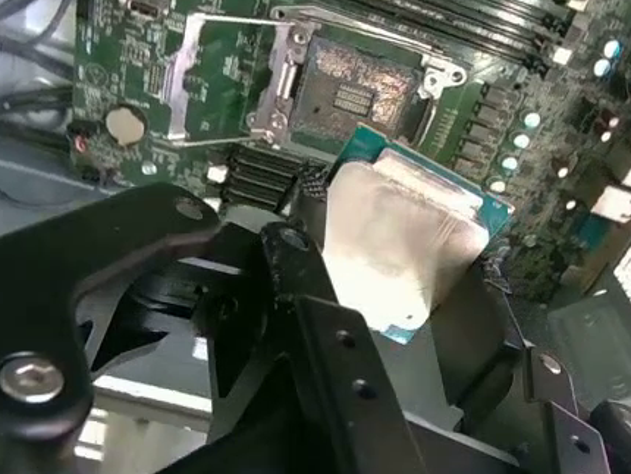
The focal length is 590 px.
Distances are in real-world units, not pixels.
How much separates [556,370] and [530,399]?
1.7 centimetres

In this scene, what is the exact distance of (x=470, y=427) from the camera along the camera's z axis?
0.375 feet

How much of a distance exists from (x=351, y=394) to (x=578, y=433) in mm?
43

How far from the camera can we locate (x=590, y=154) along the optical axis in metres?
0.316

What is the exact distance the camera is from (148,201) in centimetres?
10.2

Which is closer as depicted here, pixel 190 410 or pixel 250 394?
pixel 250 394

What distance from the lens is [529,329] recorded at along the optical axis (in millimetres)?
326

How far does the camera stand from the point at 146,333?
0.101m

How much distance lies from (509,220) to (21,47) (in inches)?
11.32

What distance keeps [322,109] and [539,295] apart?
0.185 meters

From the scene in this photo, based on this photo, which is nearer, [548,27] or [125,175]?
[548,27]

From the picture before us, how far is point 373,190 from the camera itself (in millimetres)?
138

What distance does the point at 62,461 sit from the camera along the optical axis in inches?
2.42

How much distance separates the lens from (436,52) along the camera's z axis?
0.294 meters

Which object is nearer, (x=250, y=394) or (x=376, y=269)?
(x=250, y=394)

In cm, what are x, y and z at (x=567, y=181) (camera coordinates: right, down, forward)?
(14.3, -3.2, 32.5)

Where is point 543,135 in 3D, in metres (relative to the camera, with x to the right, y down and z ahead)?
(0.124, -0.055, 0.313)

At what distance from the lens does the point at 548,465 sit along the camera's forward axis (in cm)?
8.1

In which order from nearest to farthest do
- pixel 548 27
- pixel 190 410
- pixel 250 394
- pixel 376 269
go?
pixel 250 394, pixel 376 269, pixel 190 410, pixel 548 27

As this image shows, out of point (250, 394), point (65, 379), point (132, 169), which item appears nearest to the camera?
point (65, 379)

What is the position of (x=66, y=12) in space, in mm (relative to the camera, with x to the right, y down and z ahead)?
(-127, -115, 314)

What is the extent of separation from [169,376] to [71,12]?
0.658 feet

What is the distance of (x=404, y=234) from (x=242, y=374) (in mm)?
60
